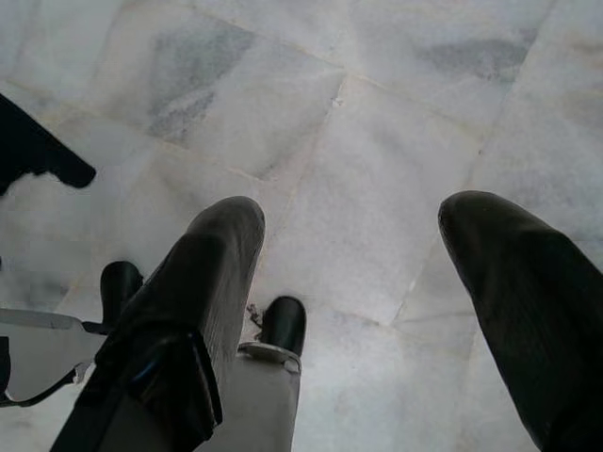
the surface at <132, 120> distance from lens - 671 mm.
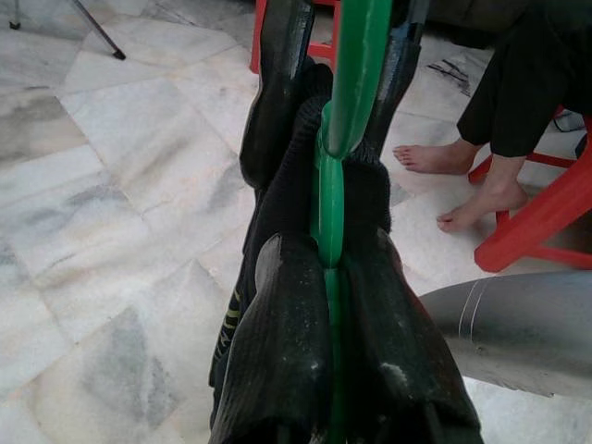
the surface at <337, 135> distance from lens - 70 mm.
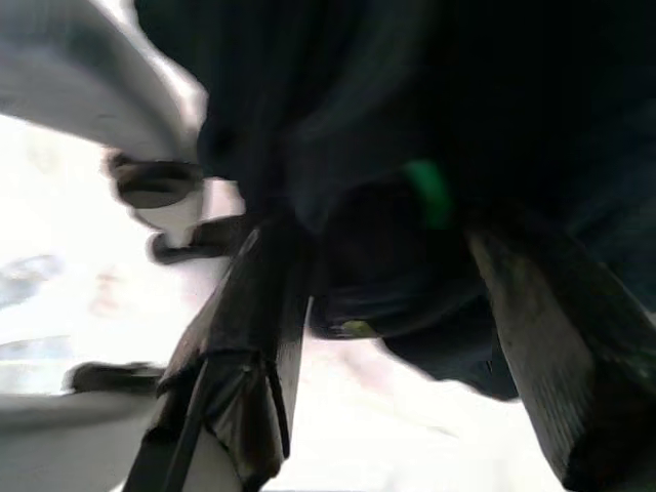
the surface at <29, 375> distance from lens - 653 mm.
